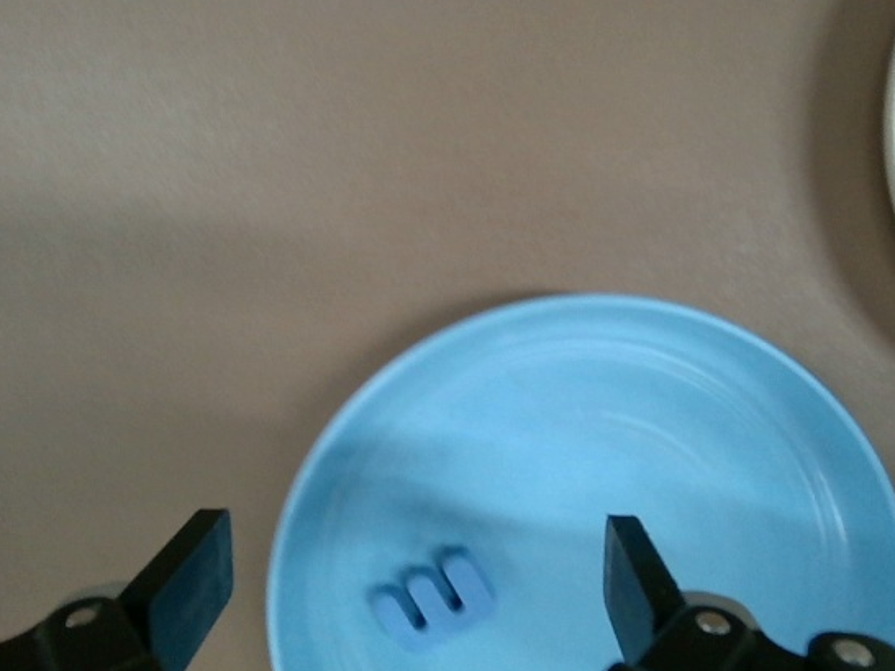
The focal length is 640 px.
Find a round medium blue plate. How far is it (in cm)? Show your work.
Location: (546, 415)
Endpoints: (280, 527), (876, 457)
Apparent size = √((876 − 280)² + (527 − 457)²) = 600 px
True size ≈ 18.0 cm
Depth = focal length × true size ÷ apparent size = 640 × 18.0 ÷ 600 = 19.2 cm
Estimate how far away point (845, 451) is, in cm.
19.2
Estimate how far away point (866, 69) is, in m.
0.206
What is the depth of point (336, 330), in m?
0.212
